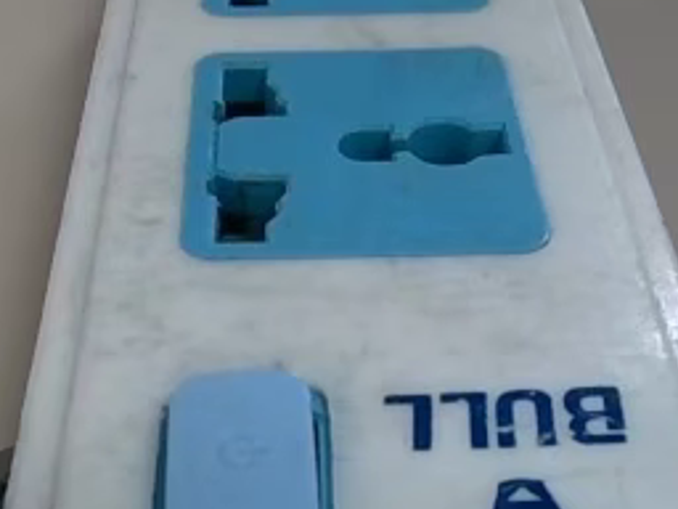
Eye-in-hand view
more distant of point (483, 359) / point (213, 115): point (213, 115)
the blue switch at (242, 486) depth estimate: 7.0 centimeters
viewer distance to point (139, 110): 10.7 centimeters
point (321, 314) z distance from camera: 8.4 centimeters
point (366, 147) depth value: 10.8 centimeters
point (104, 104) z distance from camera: 10.9 centimeters
